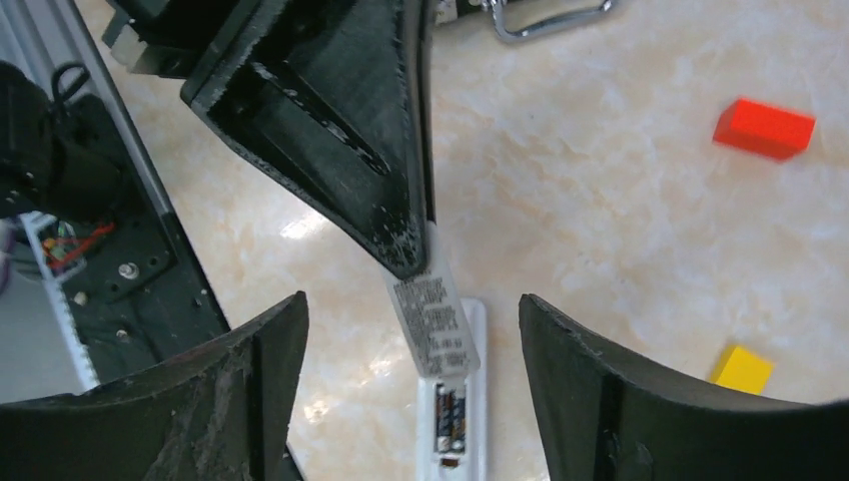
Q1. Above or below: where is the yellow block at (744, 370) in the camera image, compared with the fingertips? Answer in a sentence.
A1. The yellow block at (744, 370) appears below the fingertips in the camera image.

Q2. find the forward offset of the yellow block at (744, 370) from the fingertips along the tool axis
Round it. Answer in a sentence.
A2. Moving straight along its axis, the tool tip reaches the level of the yellow block at (744, 370) after 4 centimeters.

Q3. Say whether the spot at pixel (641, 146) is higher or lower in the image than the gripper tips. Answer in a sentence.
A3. In the image, the spot at pixel (641, 146) appears higher than the gripper tips.

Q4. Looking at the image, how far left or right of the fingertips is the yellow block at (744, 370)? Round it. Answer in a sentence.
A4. Lining my fingers up with the yellow block at (744, 370) takes a sideways move of 21 centimeters right.

